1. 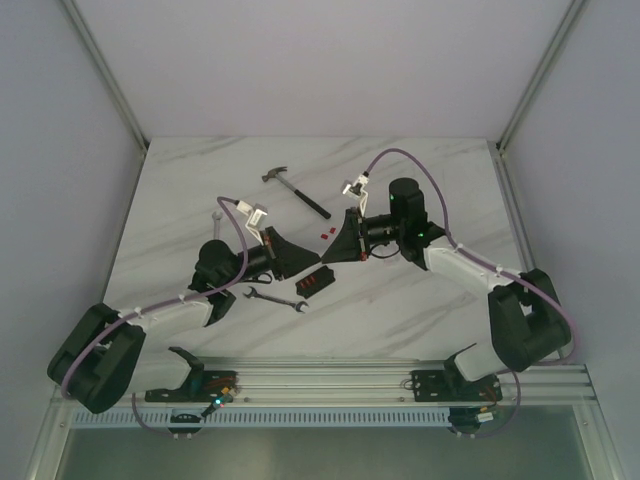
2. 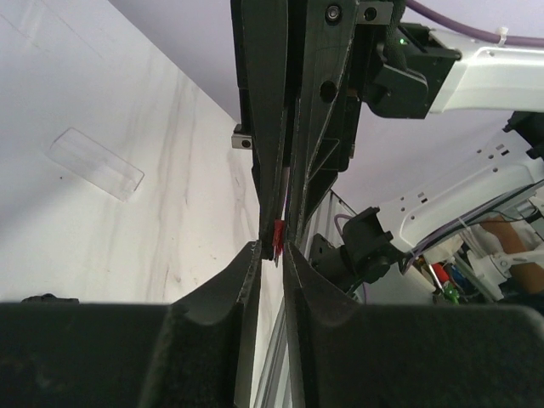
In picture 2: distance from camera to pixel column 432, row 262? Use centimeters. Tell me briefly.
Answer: The depth is 84.4 cm.
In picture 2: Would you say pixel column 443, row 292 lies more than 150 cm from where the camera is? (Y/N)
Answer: N.
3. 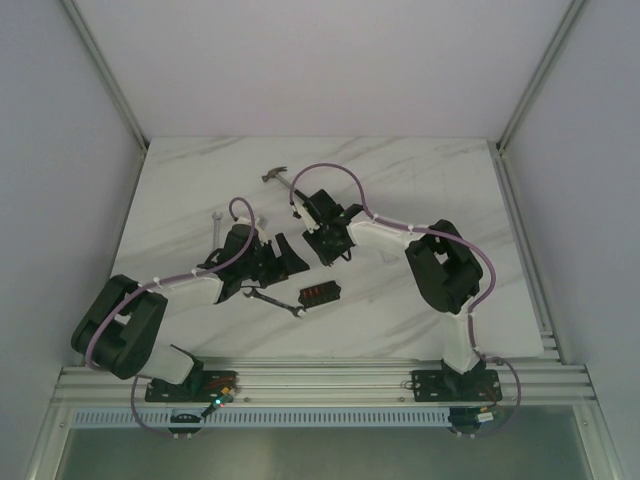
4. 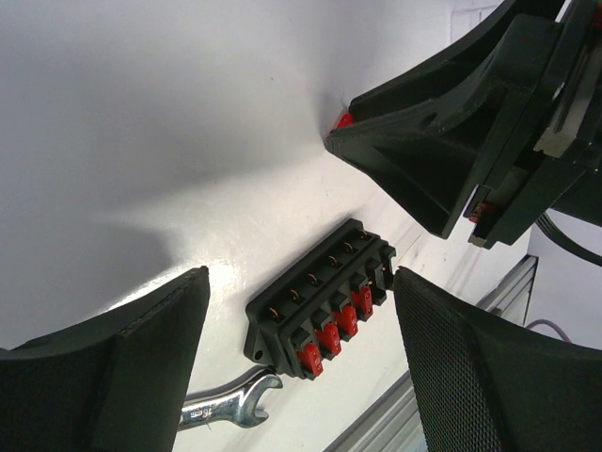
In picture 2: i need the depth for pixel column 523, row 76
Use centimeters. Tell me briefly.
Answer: Estimated at 28.4 cm.
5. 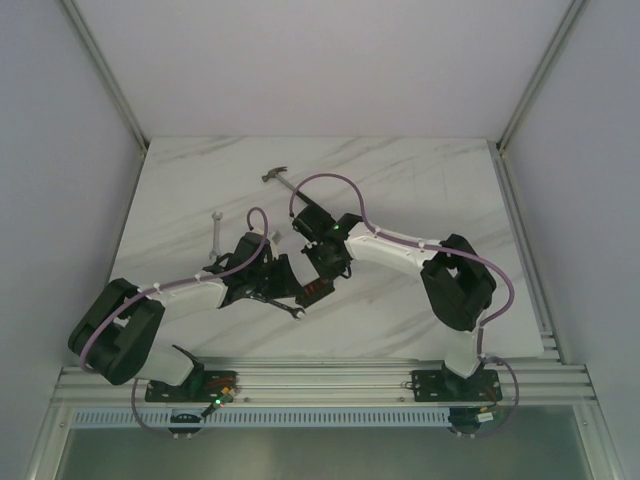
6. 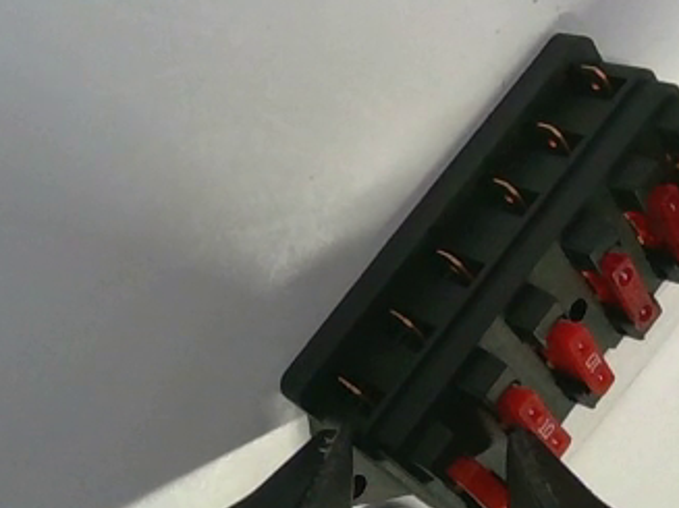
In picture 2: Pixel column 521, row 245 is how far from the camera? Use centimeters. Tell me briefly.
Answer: Pixel column 521, row 245 sits about 105.0 cm away.
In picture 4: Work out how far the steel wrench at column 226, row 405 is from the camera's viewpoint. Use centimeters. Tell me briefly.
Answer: Its depth is about 18.8 cm.
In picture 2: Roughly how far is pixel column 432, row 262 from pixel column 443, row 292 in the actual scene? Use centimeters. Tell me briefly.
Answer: Looks like 8.1 cm.
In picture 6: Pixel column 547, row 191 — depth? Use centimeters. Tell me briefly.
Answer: That's 14.7 cm.
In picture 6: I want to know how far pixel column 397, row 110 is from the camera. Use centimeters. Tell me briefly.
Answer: It's roughly 15.3 cm from the lens.
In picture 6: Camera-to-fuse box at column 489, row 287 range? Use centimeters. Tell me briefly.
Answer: I'd estimate 14.3 cm.
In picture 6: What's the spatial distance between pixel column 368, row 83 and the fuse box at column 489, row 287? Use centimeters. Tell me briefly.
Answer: Somewhere around 4.2 cm.
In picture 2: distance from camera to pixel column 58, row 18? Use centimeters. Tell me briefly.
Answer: Maybe 49.2 cm.
